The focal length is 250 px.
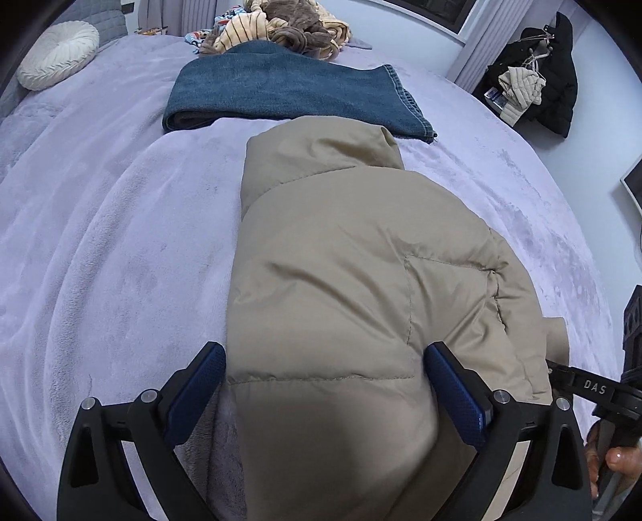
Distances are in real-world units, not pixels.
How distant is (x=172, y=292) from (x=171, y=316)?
0.71 inches

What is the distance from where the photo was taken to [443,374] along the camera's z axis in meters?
0.09

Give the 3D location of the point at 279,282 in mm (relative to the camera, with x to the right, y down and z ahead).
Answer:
(-19, 4, 113)

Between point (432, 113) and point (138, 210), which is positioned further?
point (432, 113)

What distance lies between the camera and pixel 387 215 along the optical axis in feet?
0.42

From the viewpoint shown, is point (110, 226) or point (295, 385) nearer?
point (295, 385)

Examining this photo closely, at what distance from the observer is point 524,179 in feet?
1.62

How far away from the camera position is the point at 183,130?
0.24m

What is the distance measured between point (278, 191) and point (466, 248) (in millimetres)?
121

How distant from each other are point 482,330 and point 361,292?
8.0 centimetres

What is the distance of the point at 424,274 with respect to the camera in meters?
0.12

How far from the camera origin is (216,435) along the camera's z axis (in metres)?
0.12

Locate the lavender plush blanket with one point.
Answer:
(100, 240)

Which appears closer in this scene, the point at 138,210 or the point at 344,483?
the point at 344,483

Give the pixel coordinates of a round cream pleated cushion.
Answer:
(57, 54)

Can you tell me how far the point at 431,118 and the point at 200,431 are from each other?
2.160 ft

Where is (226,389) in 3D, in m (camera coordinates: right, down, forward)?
(-0.056, 0.068, 0.129)

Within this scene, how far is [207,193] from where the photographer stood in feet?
0.66

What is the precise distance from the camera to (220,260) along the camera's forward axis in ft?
0.58
